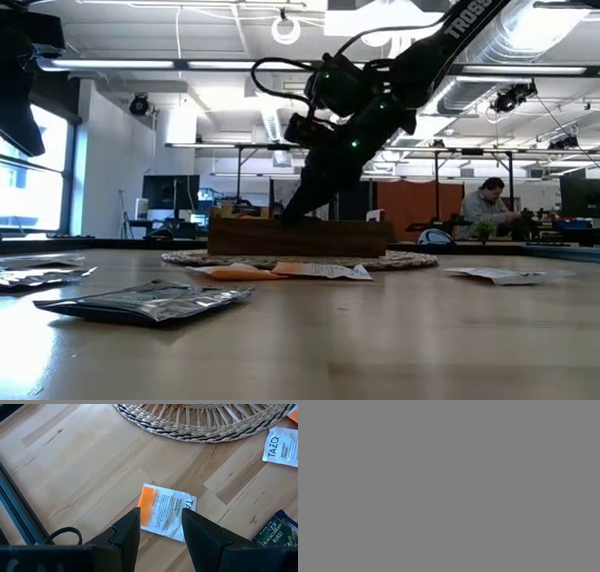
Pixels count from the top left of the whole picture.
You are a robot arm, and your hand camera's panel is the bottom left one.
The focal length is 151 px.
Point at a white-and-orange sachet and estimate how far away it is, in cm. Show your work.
Position in the image: (165, 513)
Edge pixels: (158, 534), (172, 489)
Span in pixels = √((172 - 158)² + (534 - 489)²) = 47 px
True span ≈ 6.5 cm
Depth = focal length × true span / span in pixels = 151 × 6.5 / 47 = 20.9 cm
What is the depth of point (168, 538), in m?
0.206
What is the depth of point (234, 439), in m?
0.229
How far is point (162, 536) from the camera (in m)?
0.207
